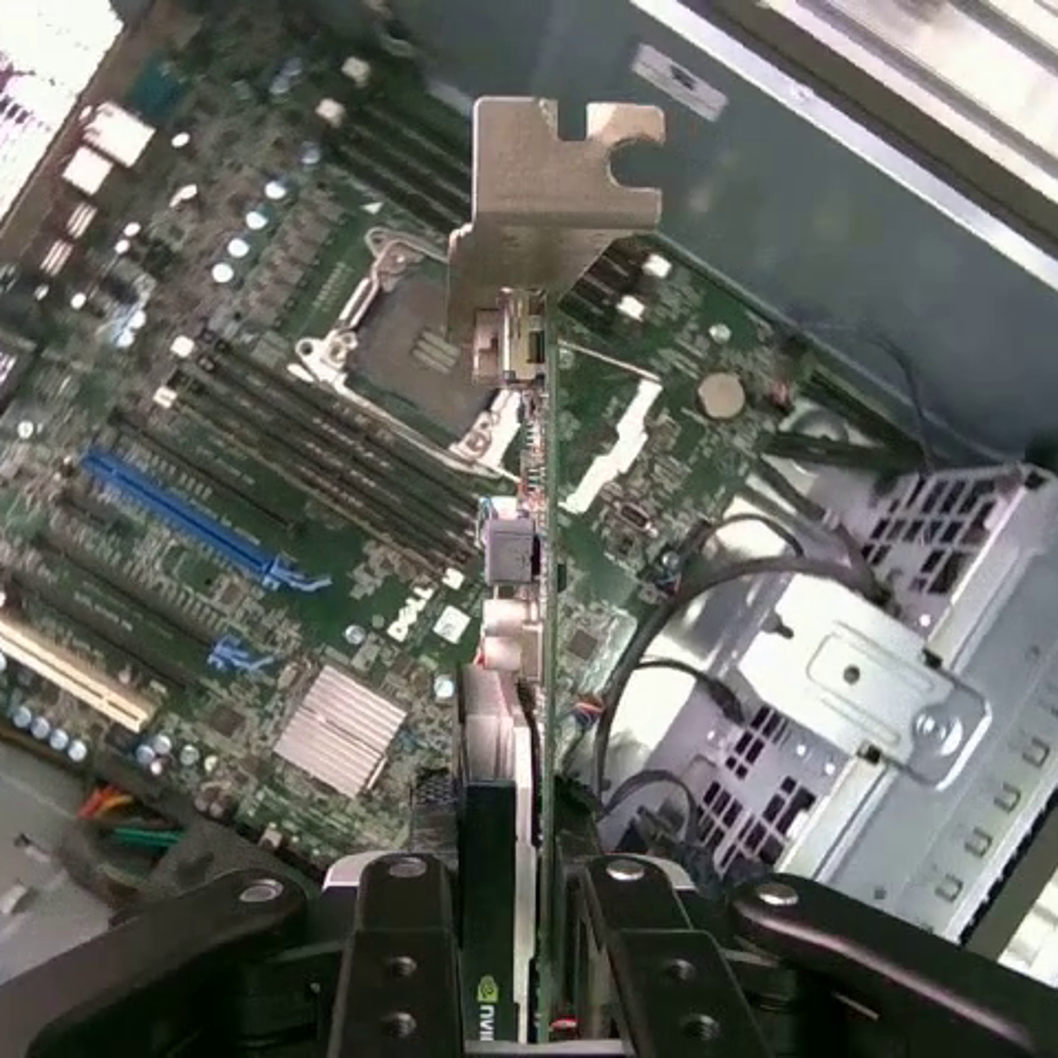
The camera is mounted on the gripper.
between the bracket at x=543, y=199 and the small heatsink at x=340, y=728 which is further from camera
The small heatsink is the farther one.
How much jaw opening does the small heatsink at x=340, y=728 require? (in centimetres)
Something like 4.3 centimetres.
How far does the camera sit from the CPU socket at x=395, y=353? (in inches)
Around 14.6 inches.
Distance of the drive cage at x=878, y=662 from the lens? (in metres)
Roughly 0.301 metres from the viewpoint.
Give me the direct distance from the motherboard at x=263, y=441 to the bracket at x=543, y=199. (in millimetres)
My estimate is 278 millimetres.
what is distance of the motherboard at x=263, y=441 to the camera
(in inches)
Its depth is about 14.6 inches.
